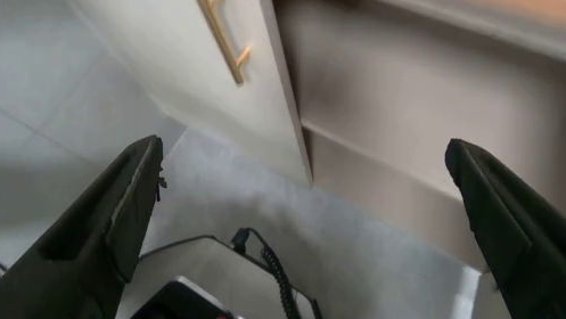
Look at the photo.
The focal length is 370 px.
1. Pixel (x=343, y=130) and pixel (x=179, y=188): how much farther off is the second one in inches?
about 18.2 inches
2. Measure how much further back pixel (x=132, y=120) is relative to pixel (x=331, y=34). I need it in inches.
about 8.5 inches
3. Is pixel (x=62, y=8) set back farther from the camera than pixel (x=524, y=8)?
yes
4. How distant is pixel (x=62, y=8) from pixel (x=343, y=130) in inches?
about 19.0 inches
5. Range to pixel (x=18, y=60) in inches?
about 22.7 inches
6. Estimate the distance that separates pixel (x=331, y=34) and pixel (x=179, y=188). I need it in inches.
about 24.5 inches
